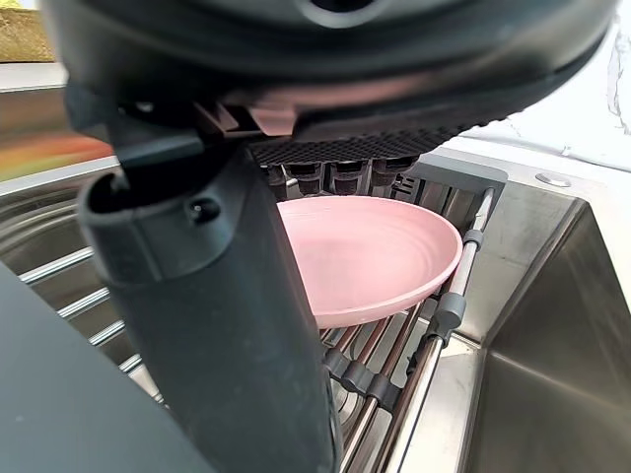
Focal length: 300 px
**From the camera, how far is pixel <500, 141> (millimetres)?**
About 413 mm

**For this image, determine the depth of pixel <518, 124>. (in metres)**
About 0.394 m

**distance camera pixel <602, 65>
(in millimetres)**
About 333 mm

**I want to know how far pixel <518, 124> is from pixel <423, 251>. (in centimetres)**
About 27.4 cm

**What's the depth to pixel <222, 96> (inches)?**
About 1.9 in

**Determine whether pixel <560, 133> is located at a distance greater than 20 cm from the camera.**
Yes

